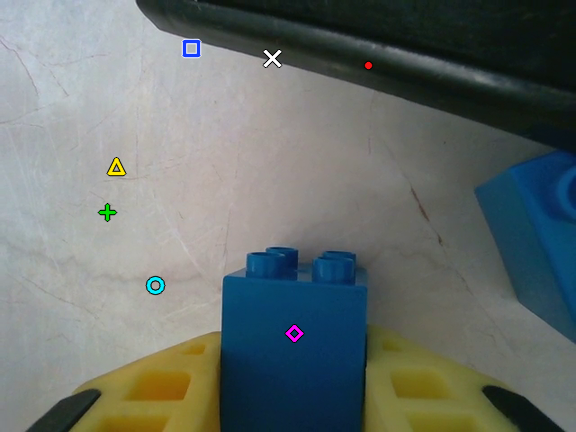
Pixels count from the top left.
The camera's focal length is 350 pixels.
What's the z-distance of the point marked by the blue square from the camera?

Depth: 0.124 m.

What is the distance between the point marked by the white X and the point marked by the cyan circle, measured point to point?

About 0.093 m.

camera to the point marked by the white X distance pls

It's about 0.070 m away.

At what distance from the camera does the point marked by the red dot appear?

About 0.058 m.

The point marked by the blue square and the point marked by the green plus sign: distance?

0.069 m

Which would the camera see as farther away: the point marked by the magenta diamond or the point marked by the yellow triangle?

Probably the point marked by the yellow triangle.

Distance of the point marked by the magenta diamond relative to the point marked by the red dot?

It's about 0.053 m.

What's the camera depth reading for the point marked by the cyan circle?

It's roughly 0.129 m from the lens.

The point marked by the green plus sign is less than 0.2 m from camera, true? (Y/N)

Y

